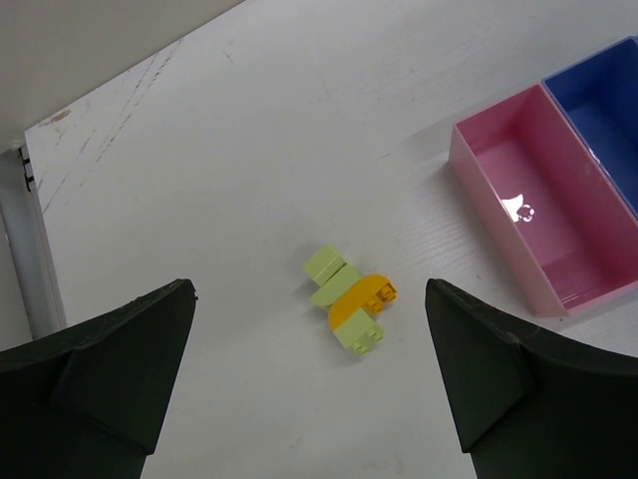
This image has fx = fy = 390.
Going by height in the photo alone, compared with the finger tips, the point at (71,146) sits higher.
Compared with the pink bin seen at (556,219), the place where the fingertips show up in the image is lower.
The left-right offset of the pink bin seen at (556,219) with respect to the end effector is 8 inches to the right.
